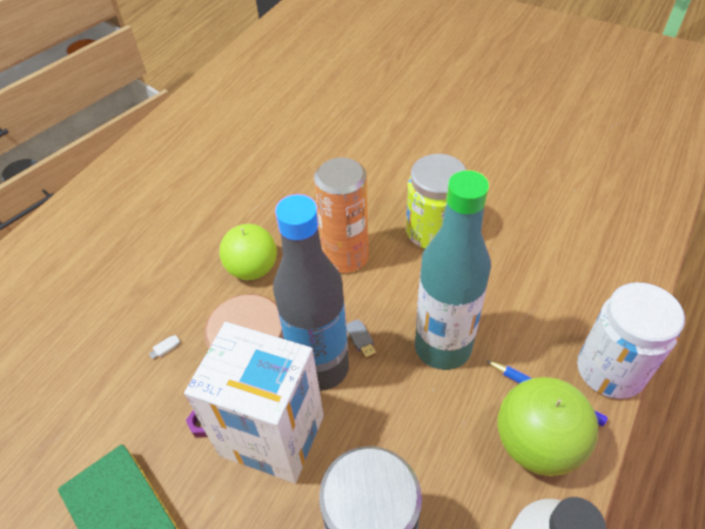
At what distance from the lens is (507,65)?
94.3cm

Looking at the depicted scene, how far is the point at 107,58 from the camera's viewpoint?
1411 millimetres

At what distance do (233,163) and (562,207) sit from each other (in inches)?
16.95

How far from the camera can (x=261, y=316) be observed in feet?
2.051

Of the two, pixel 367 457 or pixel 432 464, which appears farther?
pixel 432 464

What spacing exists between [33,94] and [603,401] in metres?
1.292

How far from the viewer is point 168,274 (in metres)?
0.709

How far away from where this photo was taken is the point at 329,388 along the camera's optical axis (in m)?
0.608

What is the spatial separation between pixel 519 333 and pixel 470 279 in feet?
0.552

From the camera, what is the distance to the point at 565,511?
1.195 ft

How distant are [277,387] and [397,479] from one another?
11.2 centimetres

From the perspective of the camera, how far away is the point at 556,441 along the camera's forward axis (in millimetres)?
498

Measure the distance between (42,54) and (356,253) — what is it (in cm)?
123.1

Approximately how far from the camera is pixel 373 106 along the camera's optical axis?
0.892m

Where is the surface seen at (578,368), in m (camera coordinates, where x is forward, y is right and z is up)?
(0.608, 0.225, -0.103)

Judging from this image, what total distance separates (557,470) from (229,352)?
0.948 feet

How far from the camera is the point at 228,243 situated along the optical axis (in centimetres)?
66.4

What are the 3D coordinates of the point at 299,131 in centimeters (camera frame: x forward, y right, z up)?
(86.3, -7.6, 18.9)

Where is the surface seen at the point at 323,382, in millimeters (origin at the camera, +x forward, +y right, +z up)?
(596, -28, -116)
